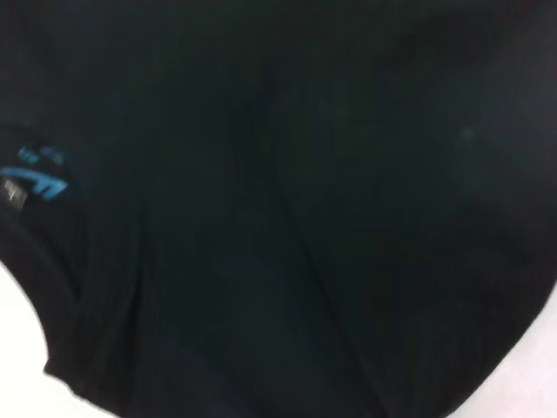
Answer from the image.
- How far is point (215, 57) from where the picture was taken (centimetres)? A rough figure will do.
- 26 centimetres
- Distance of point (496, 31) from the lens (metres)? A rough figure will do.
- 0.21 metres
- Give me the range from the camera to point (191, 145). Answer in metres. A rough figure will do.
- 0.26 metres
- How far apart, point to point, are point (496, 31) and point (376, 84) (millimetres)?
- 51 millimetres
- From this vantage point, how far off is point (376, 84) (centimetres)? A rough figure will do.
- 23 centimetres
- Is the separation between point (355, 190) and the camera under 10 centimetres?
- no
